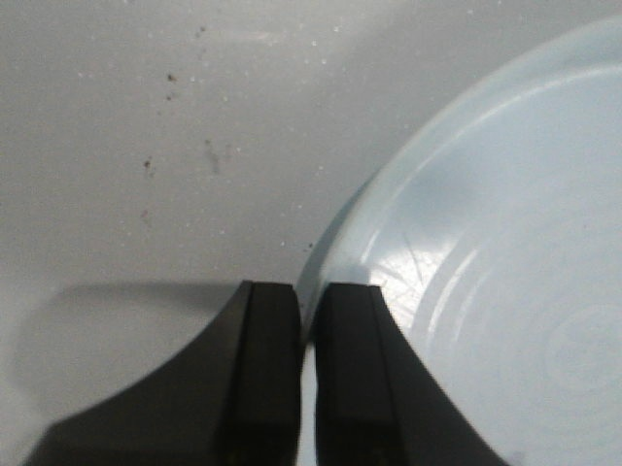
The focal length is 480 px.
The distance between the lens and point x=120, y=437 is 6.1 centimetres.
In camera coordinates, point x=493, y=119 has a depth of 11.9 centimetres.
Relative to the camera, point x=61, y=437 sits at a depth of 6.1 centimetres.
The range from the camera to point x=203, y=408 is 6.8 centimetres.
The distance from the camera to point x=576, y=409 is 14.1 centimetres.
The image puts point x=413, y=413 at a depth of 7.4 centimetres.
The camera sees point x=349, y=364 at a depth of 8.4 centimetres.
